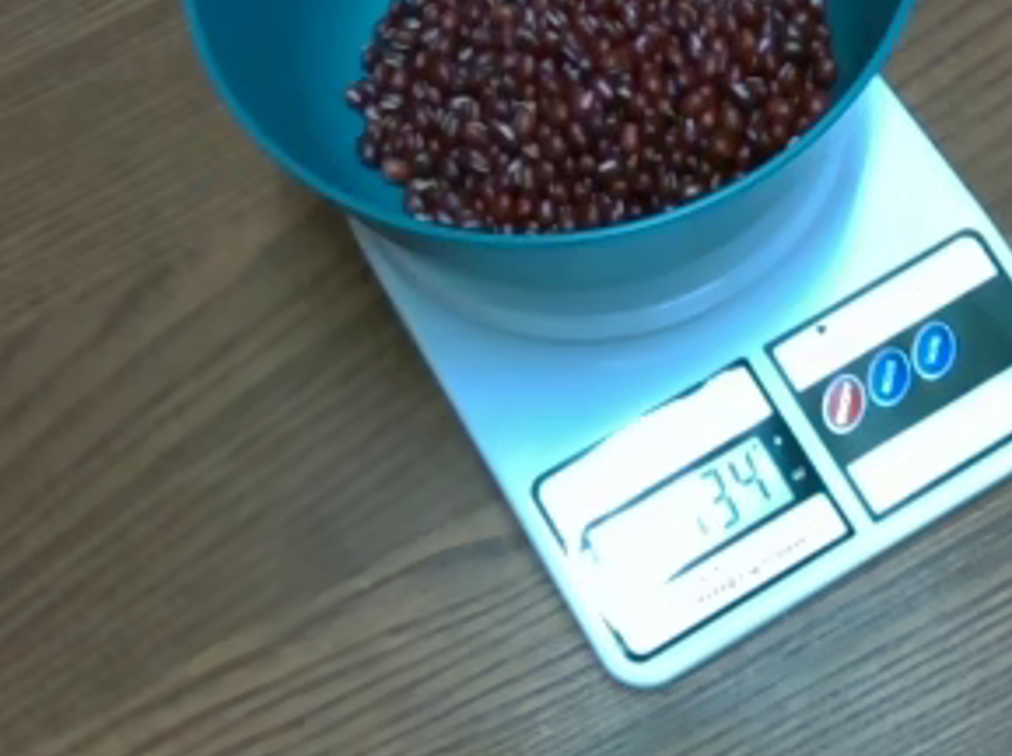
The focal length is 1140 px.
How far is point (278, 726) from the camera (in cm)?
31.4
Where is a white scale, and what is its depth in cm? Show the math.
Location: (730, 432)
Edges: (492, 467), (967, 191)
Size in the image = √((967 - 492)² + (467 - 191)²) = 549 px
Actual size ≈ 15.2 cm
Depth = focal length × actual size / size in the image = 1140 × 15.2 / 549 = 31.6 cm
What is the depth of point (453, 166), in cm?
29.7
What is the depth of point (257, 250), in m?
0.353
